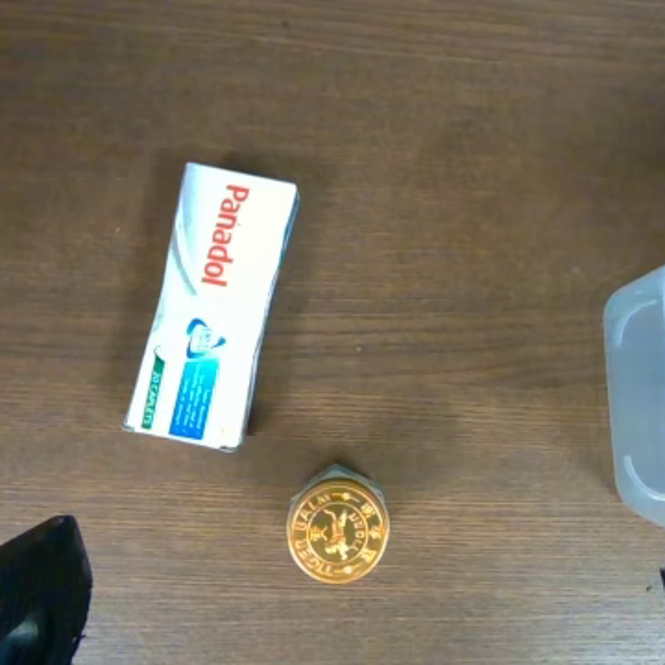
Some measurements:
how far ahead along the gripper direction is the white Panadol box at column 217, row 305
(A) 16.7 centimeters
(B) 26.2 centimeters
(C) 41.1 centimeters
(A) 16.7 centimeters
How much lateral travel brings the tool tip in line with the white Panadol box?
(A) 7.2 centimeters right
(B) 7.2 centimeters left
(B) 7.2 centimeters left
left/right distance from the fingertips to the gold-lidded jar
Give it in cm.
1.7 centimeters left
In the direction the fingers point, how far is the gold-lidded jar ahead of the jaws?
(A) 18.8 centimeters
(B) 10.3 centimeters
(B) 10.3 centimeters
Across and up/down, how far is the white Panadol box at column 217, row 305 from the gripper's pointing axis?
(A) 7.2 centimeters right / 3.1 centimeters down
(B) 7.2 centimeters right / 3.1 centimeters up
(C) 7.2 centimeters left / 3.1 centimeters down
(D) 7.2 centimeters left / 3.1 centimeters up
(C) 7.2 centimeters left / 3.1 centimeters down
